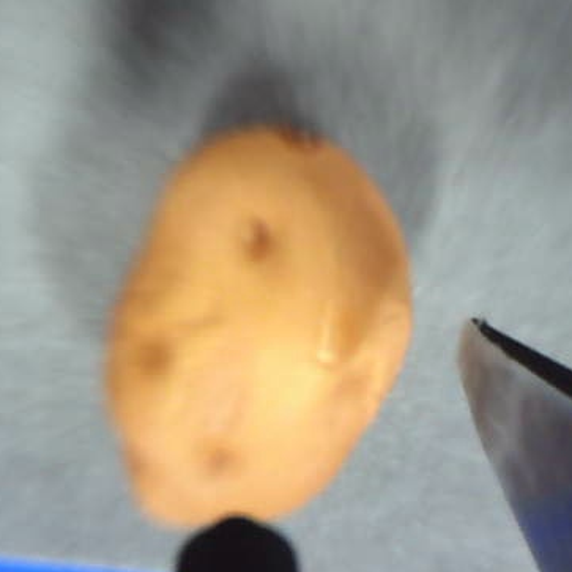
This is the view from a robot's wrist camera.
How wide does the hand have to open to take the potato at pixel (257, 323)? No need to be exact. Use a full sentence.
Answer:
The real width of the potato at pixel (257, 323) is roughly 66 millimetres.
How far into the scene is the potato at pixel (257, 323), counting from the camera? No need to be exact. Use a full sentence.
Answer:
The depth of the potato at pixel (257, 323) is 147 millimetres.
